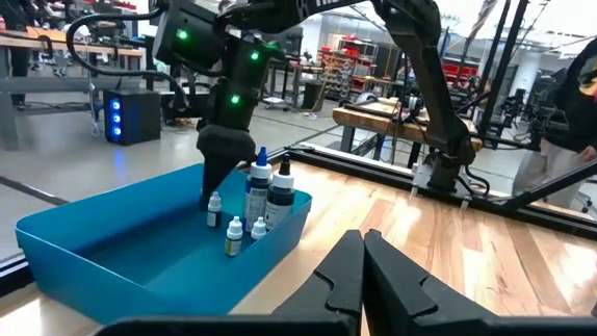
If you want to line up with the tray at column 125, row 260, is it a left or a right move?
left
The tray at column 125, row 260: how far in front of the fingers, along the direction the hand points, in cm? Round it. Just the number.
22
